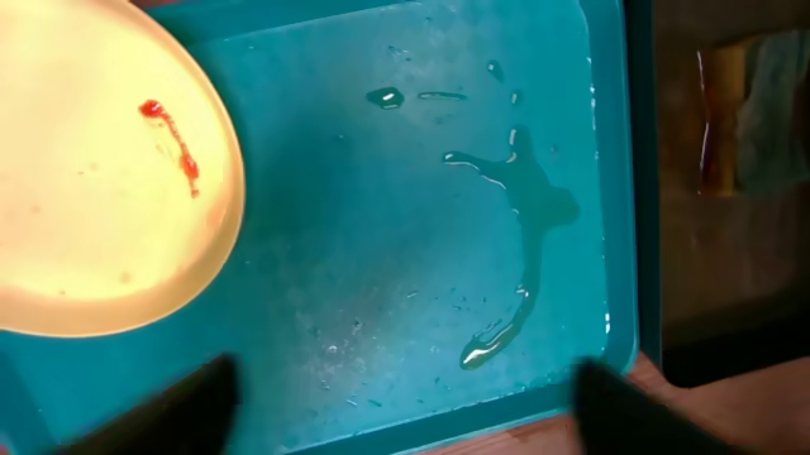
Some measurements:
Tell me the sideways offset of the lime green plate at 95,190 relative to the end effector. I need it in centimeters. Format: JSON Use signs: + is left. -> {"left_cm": 17.0}
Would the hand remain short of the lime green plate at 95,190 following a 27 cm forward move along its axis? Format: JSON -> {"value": false}
